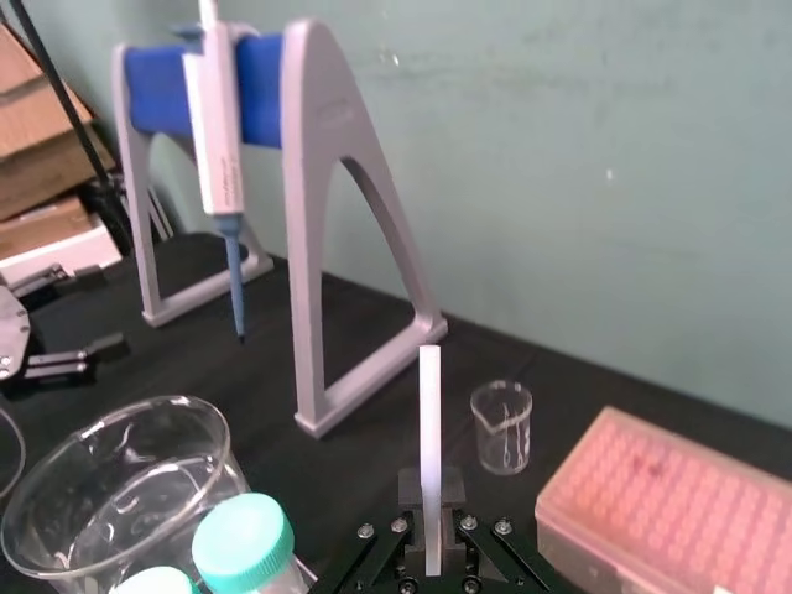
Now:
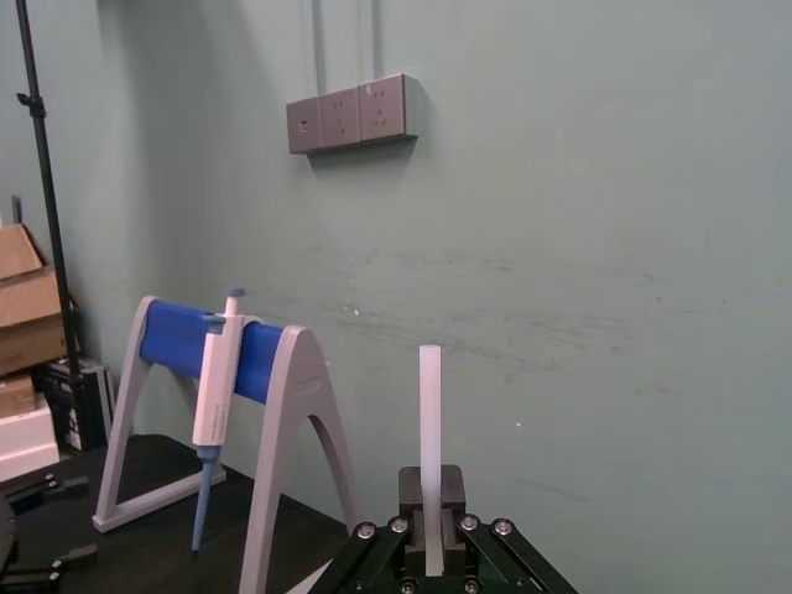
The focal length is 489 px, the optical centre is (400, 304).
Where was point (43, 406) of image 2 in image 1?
[100, 225]
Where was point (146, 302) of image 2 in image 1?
[118, 52]
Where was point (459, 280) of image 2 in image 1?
out of view
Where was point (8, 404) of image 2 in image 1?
[65, 225]
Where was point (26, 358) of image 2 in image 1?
[66, 178]
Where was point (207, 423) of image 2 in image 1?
[215, 184]
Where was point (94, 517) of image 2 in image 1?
[144, 314]
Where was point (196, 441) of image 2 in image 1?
[208, 209]
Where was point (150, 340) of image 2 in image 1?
[139, 104]
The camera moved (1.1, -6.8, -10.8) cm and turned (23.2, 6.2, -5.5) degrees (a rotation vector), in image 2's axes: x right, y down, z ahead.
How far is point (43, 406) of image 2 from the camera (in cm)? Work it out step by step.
Same point in image 1: (100, 225)
Lens distortion: small
Corrected for the turn = (100, 225) rotated by (-23.2, -6.2, 5.5) degrees = (20, 394)
Disparity in x = 20 − 43 = -23 px
Pixels from centre = 20 − 400 = -380 px
Depth = (focal length × move right − pixels from centre × move ahead) / disparity = (489 × 1.1 − (-380) × (-10.8)) / (-23) = (537.9 − 4104) / (-23) = -3566.1 / (-23) = 155.0 cm
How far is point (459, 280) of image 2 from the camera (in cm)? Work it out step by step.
Same point in image 1: out of view, so can't triangulate
Depth by eye ≈ 74.6 cm
